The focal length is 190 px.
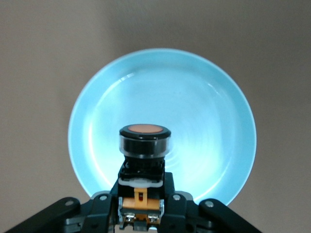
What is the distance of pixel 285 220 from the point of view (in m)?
0.217

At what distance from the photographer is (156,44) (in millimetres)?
190

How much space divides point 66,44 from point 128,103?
0.291 ft

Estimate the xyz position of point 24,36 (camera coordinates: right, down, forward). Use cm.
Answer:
(-13.7, -8.5, 19.3)

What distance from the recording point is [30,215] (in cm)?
22.8

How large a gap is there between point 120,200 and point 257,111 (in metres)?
0.163

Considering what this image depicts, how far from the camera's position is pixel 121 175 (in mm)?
116

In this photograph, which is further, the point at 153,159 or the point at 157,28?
the point at 157,28

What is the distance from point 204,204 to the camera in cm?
11.0

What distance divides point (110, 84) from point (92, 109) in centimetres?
3.1

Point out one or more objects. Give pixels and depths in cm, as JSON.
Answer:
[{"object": "blue plate", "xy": [194, 97], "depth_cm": 19.0}]

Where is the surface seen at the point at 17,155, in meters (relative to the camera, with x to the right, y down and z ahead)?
(-0.161, 0.042, 0.215)

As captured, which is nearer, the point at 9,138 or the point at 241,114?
the point at 241,114

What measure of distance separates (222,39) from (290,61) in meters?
0.073

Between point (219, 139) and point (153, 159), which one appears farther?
point (219, 139)

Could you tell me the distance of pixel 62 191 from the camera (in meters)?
0.221

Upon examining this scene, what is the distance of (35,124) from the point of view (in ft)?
0.685

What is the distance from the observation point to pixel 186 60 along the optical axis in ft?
0.582
